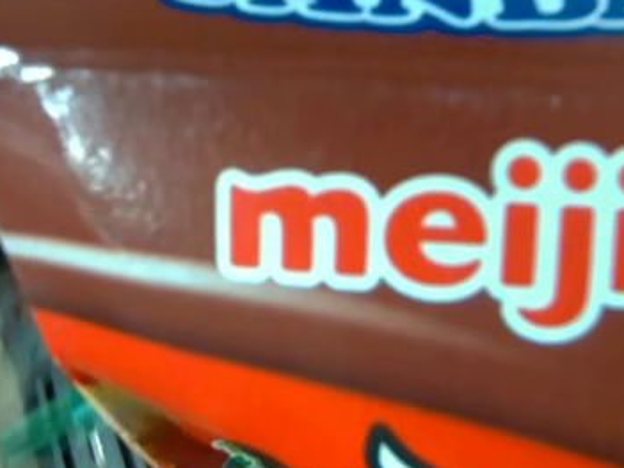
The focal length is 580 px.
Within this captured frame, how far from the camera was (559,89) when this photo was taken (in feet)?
0.15

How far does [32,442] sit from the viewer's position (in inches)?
16.62

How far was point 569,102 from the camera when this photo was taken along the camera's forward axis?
4.5cm

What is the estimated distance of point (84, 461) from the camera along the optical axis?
39.9 cm

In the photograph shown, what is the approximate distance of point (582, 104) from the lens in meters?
0.04

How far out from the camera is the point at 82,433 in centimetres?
40.4
